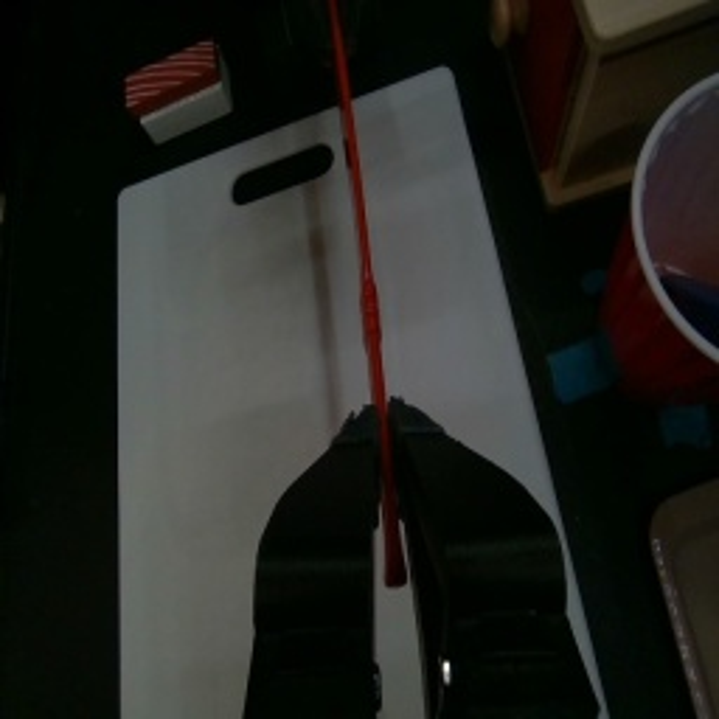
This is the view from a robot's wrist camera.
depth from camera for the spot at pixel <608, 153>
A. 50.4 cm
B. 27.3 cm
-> B.
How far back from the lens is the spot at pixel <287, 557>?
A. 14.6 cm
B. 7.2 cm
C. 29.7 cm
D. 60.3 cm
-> B.
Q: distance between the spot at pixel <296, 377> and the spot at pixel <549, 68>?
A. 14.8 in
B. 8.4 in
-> B.
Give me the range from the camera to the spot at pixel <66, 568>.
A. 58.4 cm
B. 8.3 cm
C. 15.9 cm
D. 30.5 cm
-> D.
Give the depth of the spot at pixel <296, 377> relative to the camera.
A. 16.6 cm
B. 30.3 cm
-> B.
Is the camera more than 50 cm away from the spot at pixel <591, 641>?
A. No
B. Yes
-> A.
